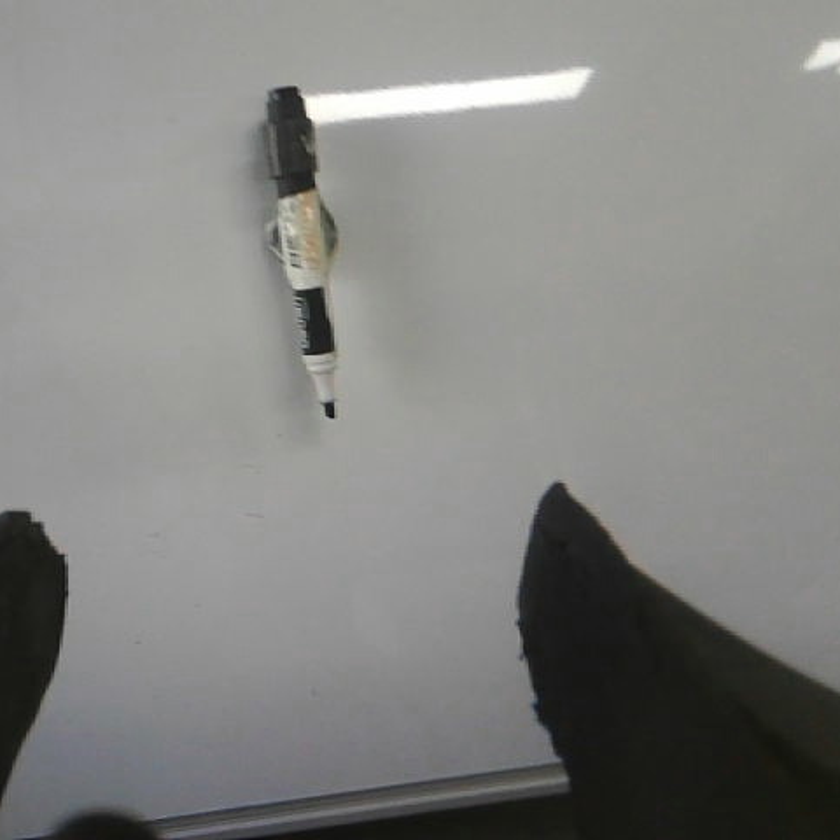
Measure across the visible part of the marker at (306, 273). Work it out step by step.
Real span ~ 12.4 cm
Edges: (292, 89), (317, 396)
Span in pixels = sqrt((317 - 292)**2 + (396 - 89)**2) = 308 px
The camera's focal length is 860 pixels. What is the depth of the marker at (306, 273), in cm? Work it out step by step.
Distance = focal length * real span / span in pixels = 860 * 12.4 / 308 = 34.6 cm
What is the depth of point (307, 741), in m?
0.428
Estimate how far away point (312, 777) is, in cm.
43.4
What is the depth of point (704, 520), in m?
0.408
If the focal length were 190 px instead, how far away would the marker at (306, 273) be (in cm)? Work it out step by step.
Distance = focal length * real span / span in pixels = 190 * 12.4 / 308 = 7.6 cm
